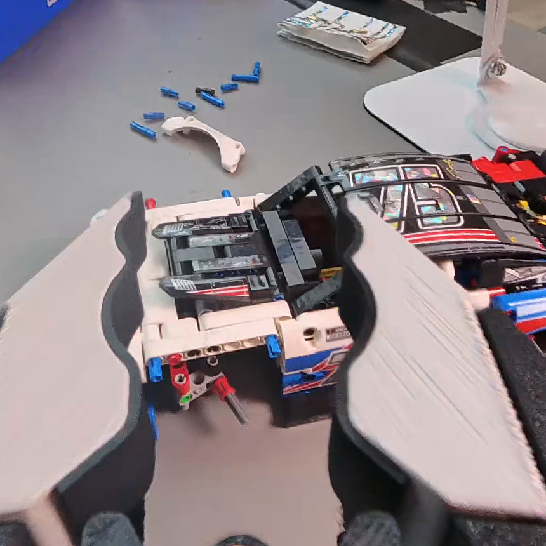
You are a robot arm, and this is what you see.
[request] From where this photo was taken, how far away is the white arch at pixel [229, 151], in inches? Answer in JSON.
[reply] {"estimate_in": 14.0}
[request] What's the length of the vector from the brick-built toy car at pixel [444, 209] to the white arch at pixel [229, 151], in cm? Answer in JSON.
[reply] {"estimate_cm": 17.1}
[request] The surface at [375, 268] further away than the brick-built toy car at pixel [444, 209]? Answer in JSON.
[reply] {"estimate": false}
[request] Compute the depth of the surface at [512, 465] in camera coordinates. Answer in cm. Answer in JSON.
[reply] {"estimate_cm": 7.0}
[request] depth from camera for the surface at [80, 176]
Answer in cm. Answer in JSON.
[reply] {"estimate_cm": 34.0}
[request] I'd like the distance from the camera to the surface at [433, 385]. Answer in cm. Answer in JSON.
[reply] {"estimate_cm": 8.1}
